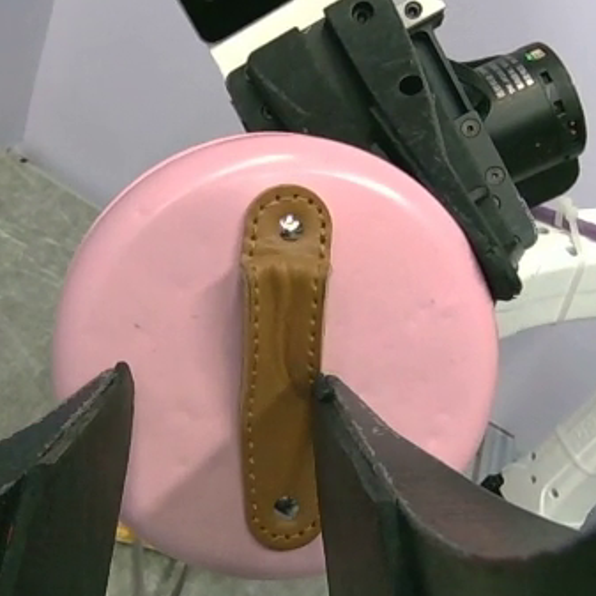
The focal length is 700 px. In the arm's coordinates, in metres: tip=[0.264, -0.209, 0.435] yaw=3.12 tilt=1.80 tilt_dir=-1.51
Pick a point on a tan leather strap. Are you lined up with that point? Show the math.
Tan leather strap: at (283, 260)
Spot straight below the gripper: (221, 387)
Gap right in the image: about 0.002 m
Gap up in the image: about 0.008 m
Image right, in the arm's axes = (cos(yaw), sin(yaw)) = (cos(3.12), sin(3.12)) = (-1.000, 0.022)
Image up, in the arm's axes = (-sin(yaw), cos(yaw)) = (-0.022, -1.000)
Move = gap right * image right + gap up * image up = 0.002 * (-1.000, 0.022) + 0.008 * (-0.022, -1.000) = (-0.002, -0.008) m
New position = tip + move = (0.264, -0.209) + (-0.002, -0.008) = (0.262, -0.217) m
Length of the move = sqrt((-0.002)^2 + (-0.008)^2) = 0.008 m
Lined up (within 0.02 m)? 0.008 < 0.02, so yes
